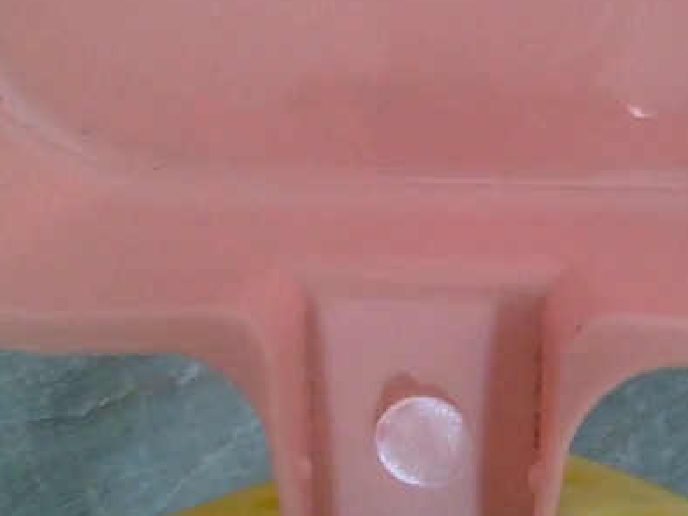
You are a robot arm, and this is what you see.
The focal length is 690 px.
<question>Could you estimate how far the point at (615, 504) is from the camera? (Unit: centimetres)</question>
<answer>6.9</answer>
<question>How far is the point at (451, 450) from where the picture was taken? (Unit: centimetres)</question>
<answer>6.3</answer>
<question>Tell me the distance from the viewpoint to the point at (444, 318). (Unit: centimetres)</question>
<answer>6.1</answer>
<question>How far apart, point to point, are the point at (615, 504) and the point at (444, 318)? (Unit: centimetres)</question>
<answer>2.9</answer>
